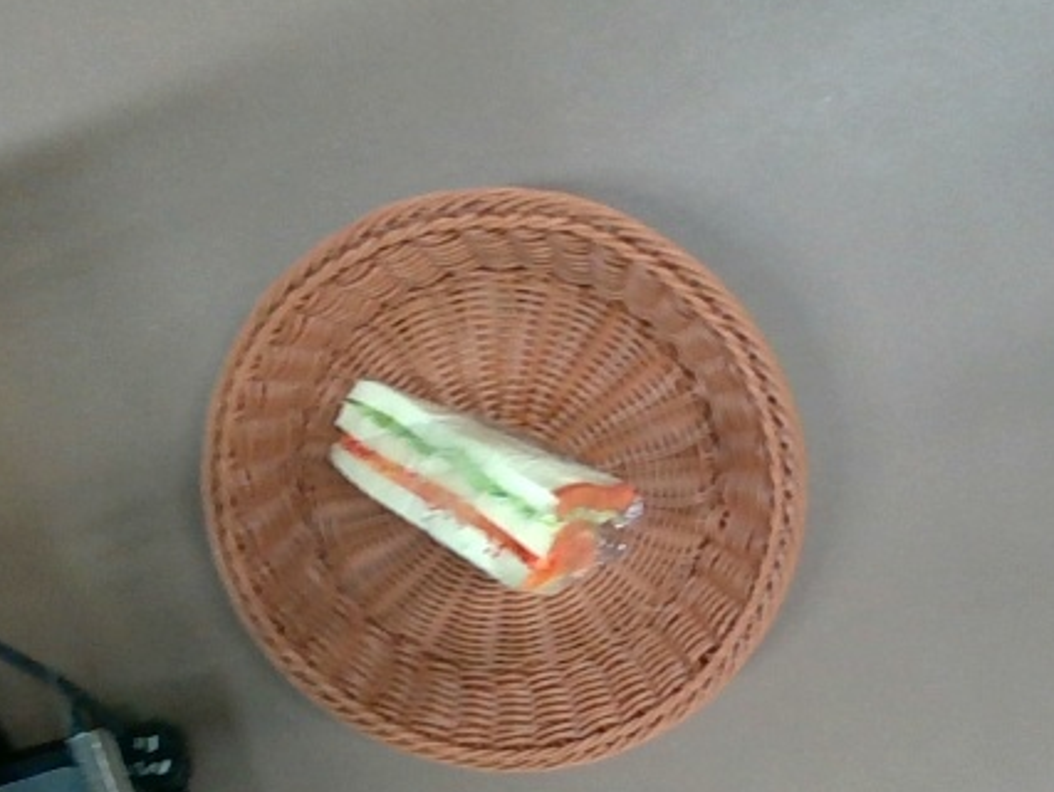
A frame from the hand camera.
Measured in 3D, the distance from the round reddish-brown basket at (273, 575) to the sandwich at (481, 488) is 14.6 cm.
Between the sandwich and the round reddish-brown basket, the greater distance from the camera belongs to the round reddish-brown basket.
In reality, the round reddish-brown basket is 29.2 cm wide.
